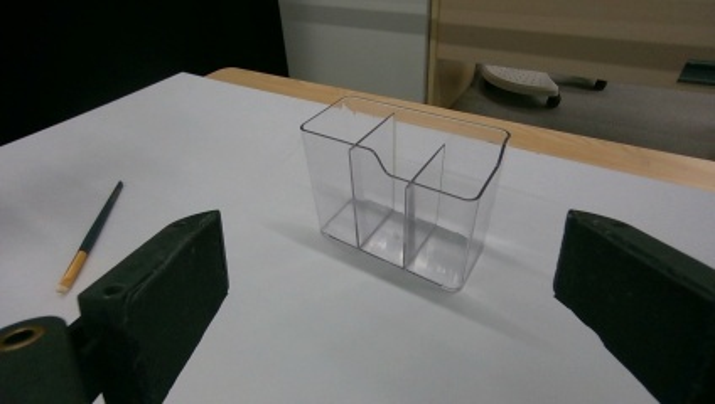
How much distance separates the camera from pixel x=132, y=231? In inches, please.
~13.1 inches.
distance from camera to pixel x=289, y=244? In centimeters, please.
~30.6 centimeters.
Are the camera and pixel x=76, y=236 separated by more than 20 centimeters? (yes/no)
Yes.
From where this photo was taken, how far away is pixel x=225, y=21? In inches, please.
~52.1 inches.
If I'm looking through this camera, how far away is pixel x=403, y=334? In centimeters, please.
~23.6 centimeters.
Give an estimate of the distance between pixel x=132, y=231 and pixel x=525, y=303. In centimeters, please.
~33.3 centimeters.
